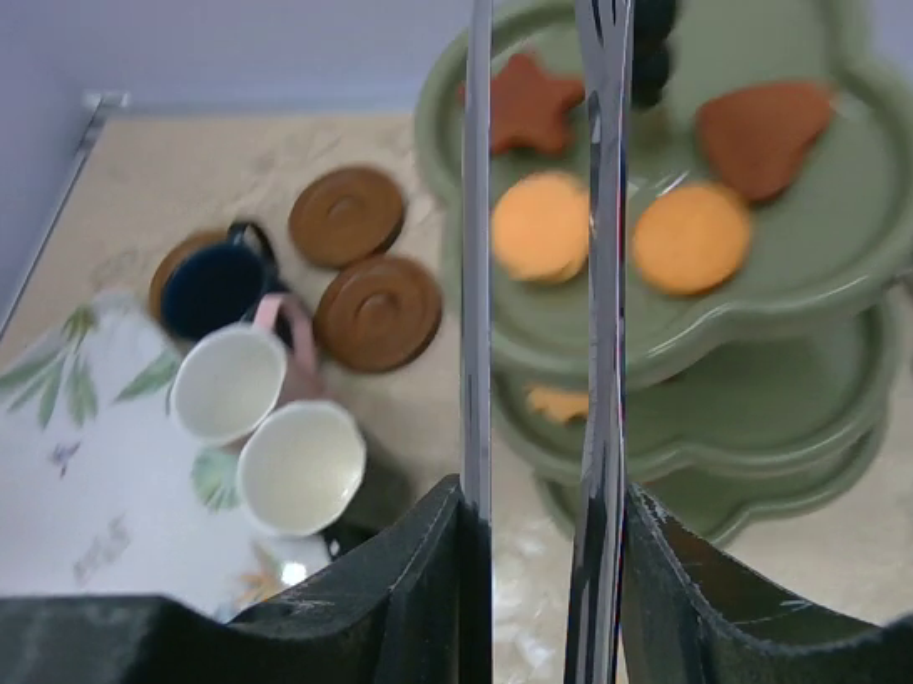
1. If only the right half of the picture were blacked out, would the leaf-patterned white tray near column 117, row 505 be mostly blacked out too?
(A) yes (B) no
B
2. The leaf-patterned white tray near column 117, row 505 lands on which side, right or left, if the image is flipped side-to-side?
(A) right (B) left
A
